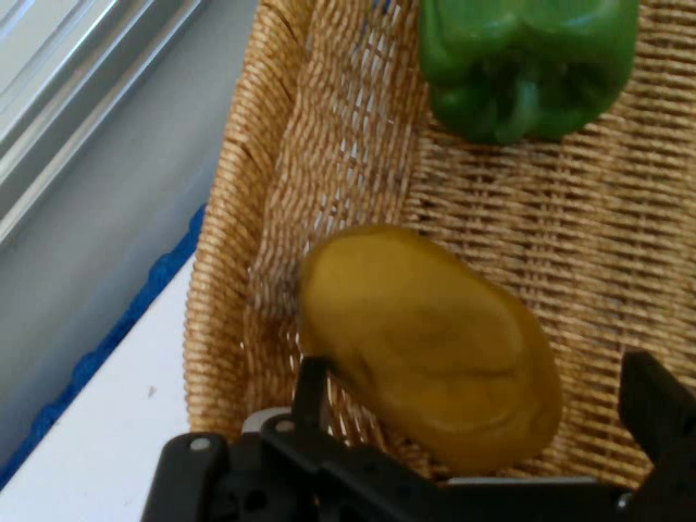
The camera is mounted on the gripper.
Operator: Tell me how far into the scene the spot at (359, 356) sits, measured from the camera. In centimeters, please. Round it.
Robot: 19 cm.
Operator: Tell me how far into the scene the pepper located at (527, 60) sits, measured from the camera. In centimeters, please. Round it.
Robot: 20 cm.
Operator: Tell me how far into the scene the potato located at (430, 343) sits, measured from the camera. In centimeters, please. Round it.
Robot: 19 cm.
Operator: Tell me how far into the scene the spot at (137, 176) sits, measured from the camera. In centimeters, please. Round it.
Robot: 51 cm.
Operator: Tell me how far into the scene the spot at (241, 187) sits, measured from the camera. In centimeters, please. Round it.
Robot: 19 cm.
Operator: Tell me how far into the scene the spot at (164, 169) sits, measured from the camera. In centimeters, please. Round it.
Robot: 53 cm.
